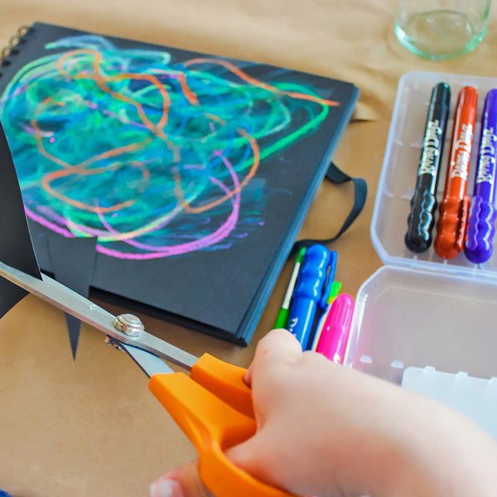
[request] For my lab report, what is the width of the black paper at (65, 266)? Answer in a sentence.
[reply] The true width of the black paper at (65, 266) is 0.038 m.
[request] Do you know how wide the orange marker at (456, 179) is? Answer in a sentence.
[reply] The width across the orange marker at (456, 179) works out to 0.015 m.
